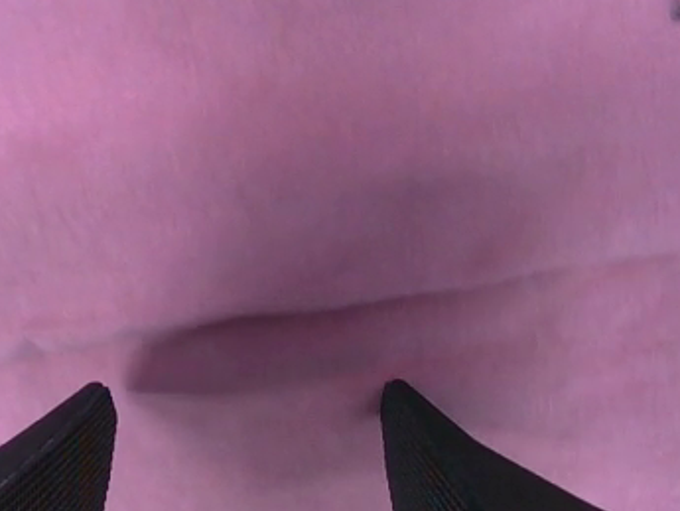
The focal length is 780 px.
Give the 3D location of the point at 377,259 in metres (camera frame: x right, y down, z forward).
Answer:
(0.006, 0.001, 0.140)

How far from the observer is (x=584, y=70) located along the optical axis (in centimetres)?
12.6

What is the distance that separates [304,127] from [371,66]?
15mm

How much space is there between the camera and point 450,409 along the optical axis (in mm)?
151

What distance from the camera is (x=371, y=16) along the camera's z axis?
0.125 meters

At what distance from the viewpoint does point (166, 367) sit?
153 mm

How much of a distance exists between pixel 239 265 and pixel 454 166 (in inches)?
1.66

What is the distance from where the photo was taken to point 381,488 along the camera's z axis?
0.522 feet

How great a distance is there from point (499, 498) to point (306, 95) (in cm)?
7.2

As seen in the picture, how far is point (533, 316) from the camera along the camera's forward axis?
0.466 ft

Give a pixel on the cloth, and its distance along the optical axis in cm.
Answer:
[288,344], 14.8 cm

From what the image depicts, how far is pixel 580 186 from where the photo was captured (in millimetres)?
133

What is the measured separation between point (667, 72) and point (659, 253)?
1.18 inches

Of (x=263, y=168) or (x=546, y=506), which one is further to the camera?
(x=263, y=168)

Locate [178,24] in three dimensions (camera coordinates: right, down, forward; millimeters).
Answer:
(-27, -38, 128)

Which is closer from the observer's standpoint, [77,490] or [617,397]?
[77,490]

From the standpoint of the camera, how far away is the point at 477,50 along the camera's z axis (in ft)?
0.413

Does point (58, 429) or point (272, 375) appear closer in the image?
point (58, 429)
